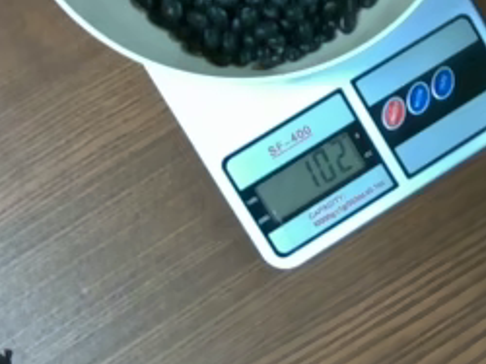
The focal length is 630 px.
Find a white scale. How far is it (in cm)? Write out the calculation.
Position in the image: (323, 148)
Endpoints: (212, 176), (477, 13)
Apparent span = sqrt((477 - 212)**2 + (176 - 13)**2) = 311 px
Actual span ~ 15.2 cm
Distance from the camera = focal length * actual span / apparent span = 630 * 15.2 / 311 = 30.8 cm
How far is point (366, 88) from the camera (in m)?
0.30
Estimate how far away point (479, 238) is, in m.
0.33
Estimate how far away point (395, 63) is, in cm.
30.6
